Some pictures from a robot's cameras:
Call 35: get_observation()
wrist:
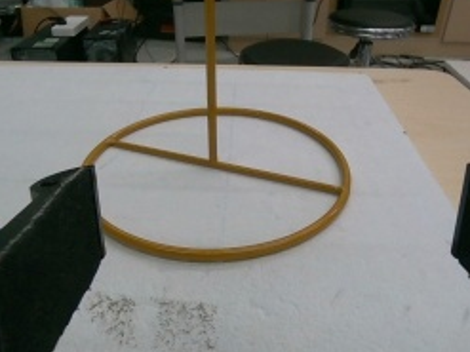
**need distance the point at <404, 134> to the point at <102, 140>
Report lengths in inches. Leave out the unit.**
8.4

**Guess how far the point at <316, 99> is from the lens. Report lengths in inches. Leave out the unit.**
13.5

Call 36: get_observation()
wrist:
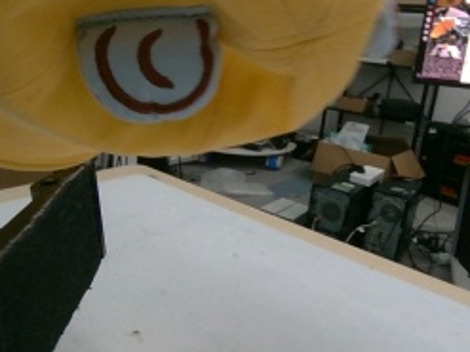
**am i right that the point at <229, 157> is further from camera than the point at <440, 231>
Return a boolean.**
true

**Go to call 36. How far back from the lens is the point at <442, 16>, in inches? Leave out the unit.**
60.9

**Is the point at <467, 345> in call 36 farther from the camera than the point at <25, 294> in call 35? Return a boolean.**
true

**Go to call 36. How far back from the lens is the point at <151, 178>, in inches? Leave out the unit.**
26.2

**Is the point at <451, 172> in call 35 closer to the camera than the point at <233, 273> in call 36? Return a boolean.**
true

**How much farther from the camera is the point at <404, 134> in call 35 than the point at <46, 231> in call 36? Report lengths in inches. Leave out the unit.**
8.6

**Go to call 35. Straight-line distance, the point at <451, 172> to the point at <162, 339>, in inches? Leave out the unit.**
9.0

